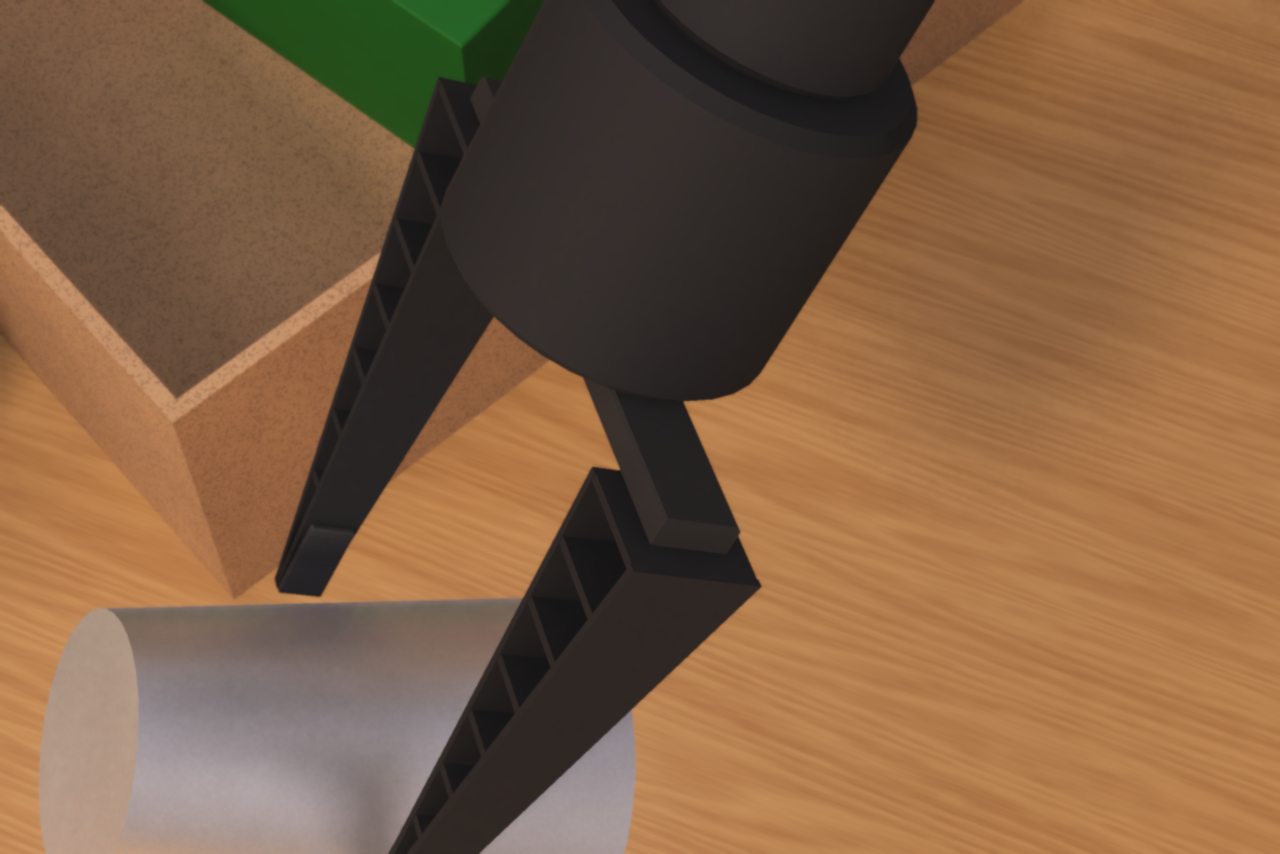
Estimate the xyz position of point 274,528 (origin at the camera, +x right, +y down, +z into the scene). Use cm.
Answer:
(-11.3, 3.1, 79.5)

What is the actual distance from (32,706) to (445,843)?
373mm

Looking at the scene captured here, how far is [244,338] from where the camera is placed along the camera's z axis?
0.851 metres

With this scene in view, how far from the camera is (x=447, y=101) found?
0.471 metres

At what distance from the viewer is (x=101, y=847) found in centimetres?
46.9

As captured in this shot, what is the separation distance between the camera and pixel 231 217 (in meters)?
0.873

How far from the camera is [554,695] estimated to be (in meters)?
0.419

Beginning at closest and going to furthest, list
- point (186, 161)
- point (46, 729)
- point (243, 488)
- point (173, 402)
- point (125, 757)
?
point (125, 757) → point (46, 729) → point (173, 402) → point (243, 488) → point (186, 161)

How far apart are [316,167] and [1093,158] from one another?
0.266 meters

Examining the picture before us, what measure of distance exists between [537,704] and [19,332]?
0.445 m

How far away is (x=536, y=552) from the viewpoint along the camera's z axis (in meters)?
0.819

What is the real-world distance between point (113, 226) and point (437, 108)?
41.9cm

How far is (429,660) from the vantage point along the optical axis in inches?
19.39

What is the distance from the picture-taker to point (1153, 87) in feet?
2.956

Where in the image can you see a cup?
(288,731)

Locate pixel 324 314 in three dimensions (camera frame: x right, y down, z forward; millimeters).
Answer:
(-88, -31, 721)

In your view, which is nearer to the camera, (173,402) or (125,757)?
(125,757)

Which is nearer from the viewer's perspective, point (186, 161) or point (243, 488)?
point (243, 488)
